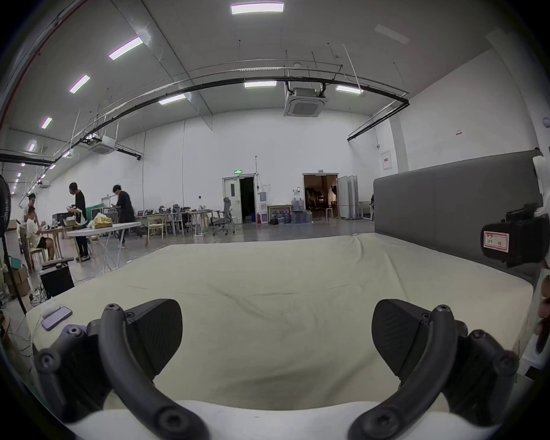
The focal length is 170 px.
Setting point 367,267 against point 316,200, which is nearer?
point 367,267

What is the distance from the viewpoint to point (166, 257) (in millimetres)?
1016

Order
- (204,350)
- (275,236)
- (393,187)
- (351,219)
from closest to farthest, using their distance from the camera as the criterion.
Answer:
(204,350)
(393,187)
(275,236)
(351,219)

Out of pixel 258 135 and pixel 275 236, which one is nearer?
pixel 275 236

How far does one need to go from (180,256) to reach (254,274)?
0.634 m

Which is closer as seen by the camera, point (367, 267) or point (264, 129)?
point (367, 267)

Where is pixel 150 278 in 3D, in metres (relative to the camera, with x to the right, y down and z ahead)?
(-0.618, 0.291, 0.658)

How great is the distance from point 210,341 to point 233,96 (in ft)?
24.762

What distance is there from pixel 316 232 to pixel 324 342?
14.589 feet

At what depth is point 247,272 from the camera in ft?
2.525

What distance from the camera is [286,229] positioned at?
536.3 centimetres

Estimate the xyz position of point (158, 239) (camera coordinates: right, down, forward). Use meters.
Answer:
(-3.529, 0.591, 4.338)

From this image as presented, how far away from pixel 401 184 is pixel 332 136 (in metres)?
7.188

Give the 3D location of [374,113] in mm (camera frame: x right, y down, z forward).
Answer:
(5025, -5391, 6481)

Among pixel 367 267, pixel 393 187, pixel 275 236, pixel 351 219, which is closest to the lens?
pixel 367 267

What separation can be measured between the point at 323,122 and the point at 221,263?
26.500 ft

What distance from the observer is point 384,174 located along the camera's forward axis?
6.843 meters

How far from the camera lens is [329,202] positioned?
25.430 ft

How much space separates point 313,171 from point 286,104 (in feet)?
12.620

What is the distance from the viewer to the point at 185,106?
5.498 metres

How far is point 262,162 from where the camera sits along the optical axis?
695.7 cm

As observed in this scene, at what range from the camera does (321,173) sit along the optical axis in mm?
7098

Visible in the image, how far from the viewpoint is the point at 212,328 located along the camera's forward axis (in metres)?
0.376
